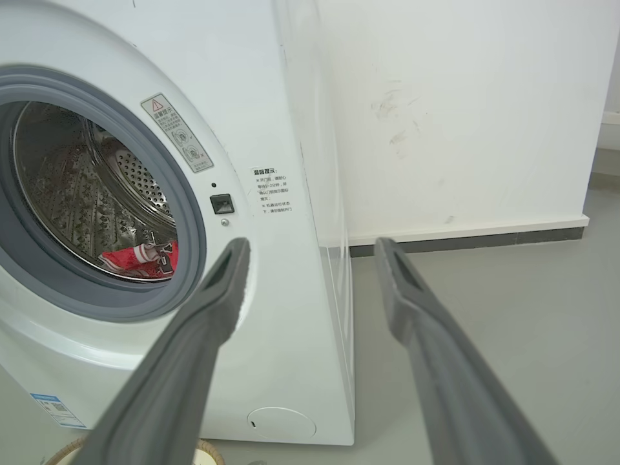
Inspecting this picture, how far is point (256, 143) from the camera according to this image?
0.286 metres

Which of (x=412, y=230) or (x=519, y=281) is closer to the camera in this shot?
(x=519, y=281)

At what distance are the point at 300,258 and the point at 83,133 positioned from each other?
612mm

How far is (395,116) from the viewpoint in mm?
830

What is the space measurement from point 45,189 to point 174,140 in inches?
15.48

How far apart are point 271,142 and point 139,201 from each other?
55.2 centimetres

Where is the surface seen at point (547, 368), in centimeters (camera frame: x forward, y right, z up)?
(61.4, 46.4, -26.6)

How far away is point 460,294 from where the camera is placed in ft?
2.728

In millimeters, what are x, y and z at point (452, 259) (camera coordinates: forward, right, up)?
(962, 428, -82)

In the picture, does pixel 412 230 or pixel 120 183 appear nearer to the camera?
pixel 120 183

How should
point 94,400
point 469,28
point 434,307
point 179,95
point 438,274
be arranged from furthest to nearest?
point 438,274 > point 469,28 > point 94,400 > point 179,95 > point 434,307

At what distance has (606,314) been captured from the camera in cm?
68.9

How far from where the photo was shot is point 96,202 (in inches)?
26.47

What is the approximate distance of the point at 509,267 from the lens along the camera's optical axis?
34.80 inches

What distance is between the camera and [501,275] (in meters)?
0.863

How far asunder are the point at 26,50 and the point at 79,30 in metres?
0.068

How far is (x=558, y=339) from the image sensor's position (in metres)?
0.664

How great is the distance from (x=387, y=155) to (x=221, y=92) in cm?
68.8

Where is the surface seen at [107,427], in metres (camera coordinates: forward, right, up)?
(0.055, -0.036, -0.035)

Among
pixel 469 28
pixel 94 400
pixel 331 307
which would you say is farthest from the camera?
pixel 469 28

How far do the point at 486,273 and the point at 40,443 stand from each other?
3.749ft

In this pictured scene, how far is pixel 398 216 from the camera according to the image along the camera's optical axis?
970mm

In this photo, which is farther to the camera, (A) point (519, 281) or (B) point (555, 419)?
(A) point (519, 281)
